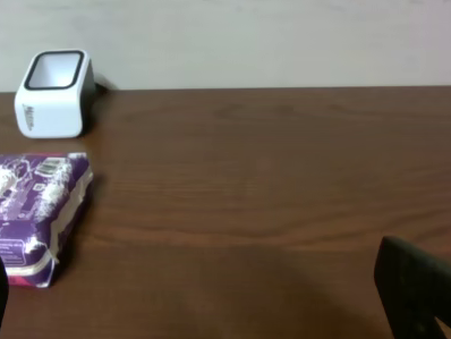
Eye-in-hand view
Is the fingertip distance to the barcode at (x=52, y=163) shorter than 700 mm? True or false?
True.
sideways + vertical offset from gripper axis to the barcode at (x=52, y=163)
122 mm left, 88 mm down.
